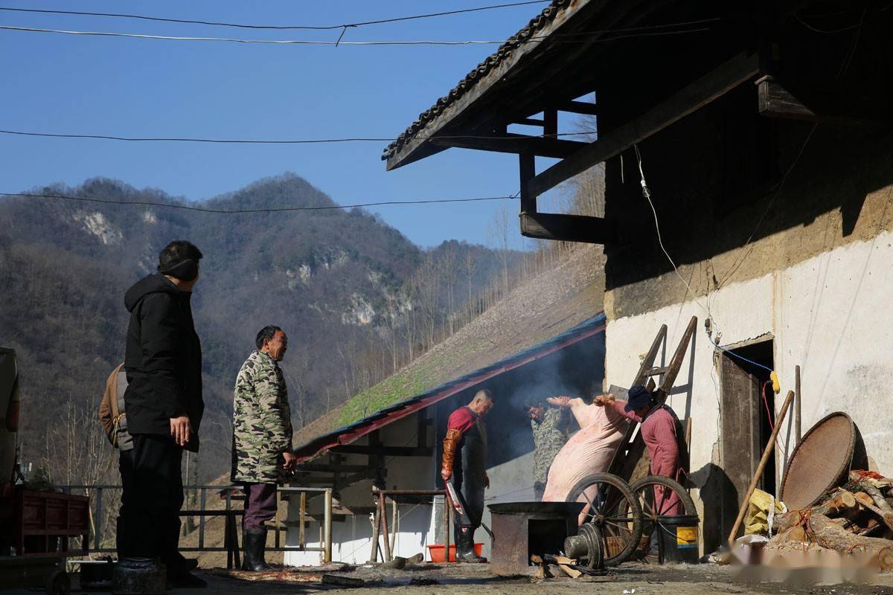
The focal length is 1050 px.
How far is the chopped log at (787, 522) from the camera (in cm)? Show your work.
Edges: (772, 529), (802, 514)
True size ≈ 24.3 cm
Size in pixels = sqrt((802 - 772)^2 + (529 - 514)^2) = 34 px
Depth = focal length * true size / size in pixels = 1050 * 24.3 / 34 = 750.4 cm
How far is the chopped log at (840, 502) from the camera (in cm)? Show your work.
Edges: (827, 503), (856, 503)
True size ≈ 20.0 cm
Size in pixels = 856 - 827 = 29 px
Depth = focal length * true size / size in pixels = 1050 * 20.0 / 29 = 724.1 cm
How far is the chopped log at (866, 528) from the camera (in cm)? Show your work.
Edges: (853, 531), (882, 526)
True size ≈ 20.0 cm
Size in pixels = sqrt((882 - 853)^2 + (531 - 526)^2) = 29 px
Depth = focal length * true size / size in pixels = 1050 * 20.0 / 29 = 724.1 cm
